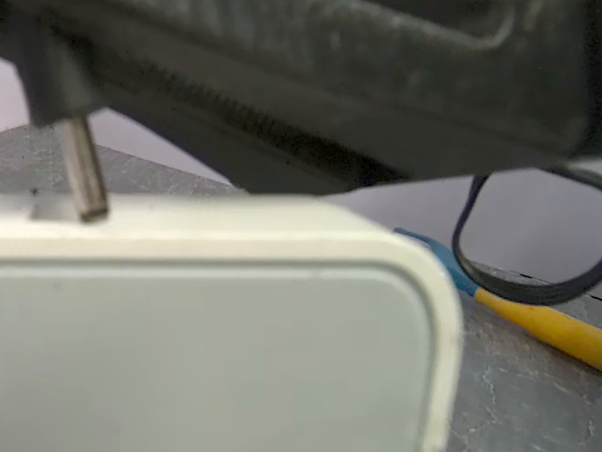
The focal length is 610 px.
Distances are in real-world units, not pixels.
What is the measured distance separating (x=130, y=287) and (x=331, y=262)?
0.75 inches

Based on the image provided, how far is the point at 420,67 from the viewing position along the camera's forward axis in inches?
3.10

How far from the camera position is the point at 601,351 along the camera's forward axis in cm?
52.6

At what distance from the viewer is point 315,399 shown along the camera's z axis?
6.3 cm

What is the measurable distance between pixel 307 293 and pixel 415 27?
0.110 ft

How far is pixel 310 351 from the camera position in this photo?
0.062 meters

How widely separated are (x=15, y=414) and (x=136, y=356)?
13 mm

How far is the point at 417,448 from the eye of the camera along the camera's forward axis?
2.67 inches

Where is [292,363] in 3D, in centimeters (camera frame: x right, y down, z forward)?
(-0.1, 1.3, 6.2)

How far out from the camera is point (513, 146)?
0.090 meters

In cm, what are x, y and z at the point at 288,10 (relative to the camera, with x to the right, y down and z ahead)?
(-0.2, -2.1, 6.8)

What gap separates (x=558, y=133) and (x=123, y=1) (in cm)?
5.9

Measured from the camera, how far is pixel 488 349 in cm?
52.6

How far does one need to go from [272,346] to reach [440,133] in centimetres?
3.7

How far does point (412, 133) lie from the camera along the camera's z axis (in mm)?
84

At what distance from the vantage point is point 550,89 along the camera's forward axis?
0.090 meters

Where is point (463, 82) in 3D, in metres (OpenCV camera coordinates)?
(0.017, -0.015, 0.082)
